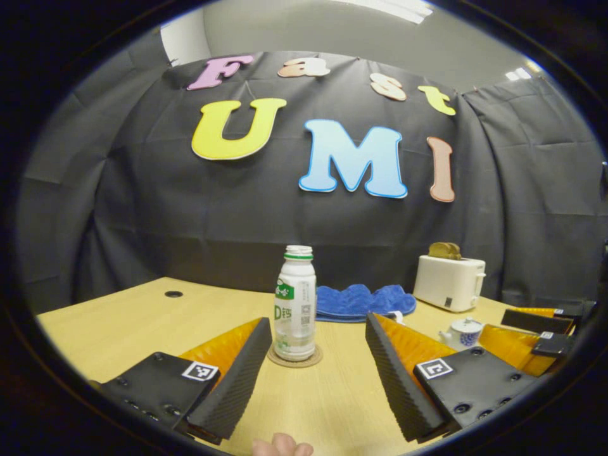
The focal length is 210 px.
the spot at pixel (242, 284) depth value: 0.644 meters
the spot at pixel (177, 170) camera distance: 0.609 meters
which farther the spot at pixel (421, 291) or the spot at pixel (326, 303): the spot at pixel (421, 291)
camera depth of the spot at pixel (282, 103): 0.648 meters
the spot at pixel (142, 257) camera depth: 0.595 meters
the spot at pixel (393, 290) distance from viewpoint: 0.572 meters
